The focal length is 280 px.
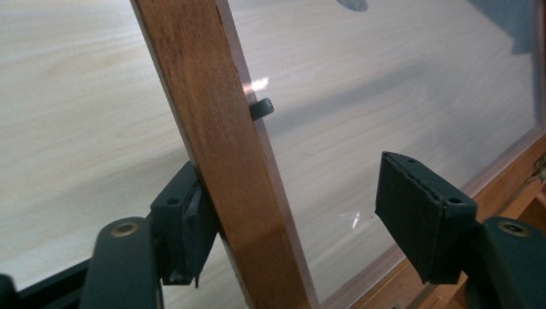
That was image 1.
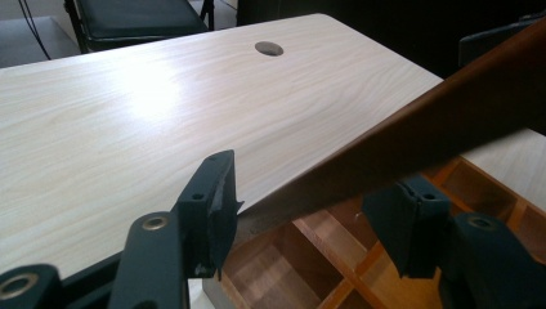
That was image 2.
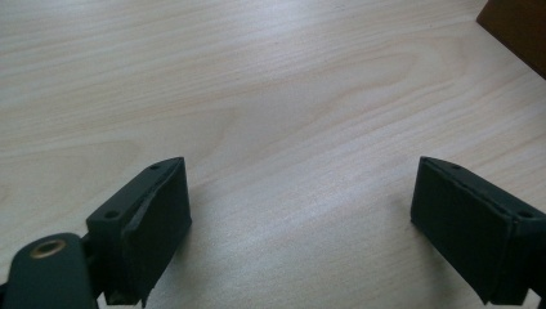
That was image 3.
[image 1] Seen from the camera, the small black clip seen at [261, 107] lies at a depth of 7.5cm.
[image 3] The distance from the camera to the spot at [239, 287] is 9.0cm.
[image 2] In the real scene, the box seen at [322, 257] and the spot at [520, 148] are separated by 41.3cm, point to point.
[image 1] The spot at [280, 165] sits 19.5cm from the camera.
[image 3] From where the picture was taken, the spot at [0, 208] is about 10.3cm away.
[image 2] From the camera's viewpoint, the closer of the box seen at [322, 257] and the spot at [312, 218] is the box seen at [322, 257].
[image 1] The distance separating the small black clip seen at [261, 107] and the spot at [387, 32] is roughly 31.7cm.
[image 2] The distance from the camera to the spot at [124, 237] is 21.4cm.
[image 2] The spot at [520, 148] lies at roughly 41.1cm from the camera.
